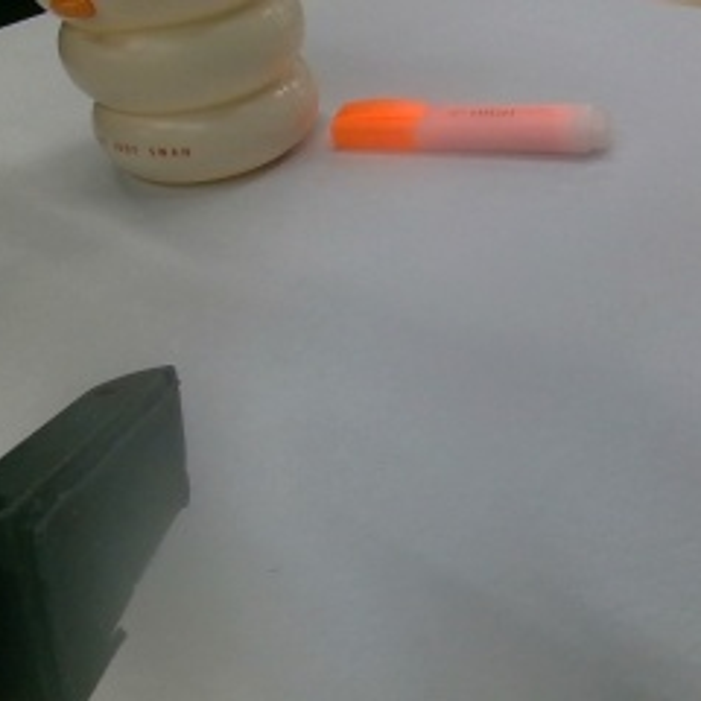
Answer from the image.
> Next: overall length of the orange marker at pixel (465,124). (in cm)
11.9 cm
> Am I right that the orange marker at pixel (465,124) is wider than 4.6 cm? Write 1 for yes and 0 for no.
0
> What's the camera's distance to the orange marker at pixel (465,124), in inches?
10.6 in
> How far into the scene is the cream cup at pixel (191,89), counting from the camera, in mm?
243 mm
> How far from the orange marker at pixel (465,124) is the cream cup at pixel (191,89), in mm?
111 mm
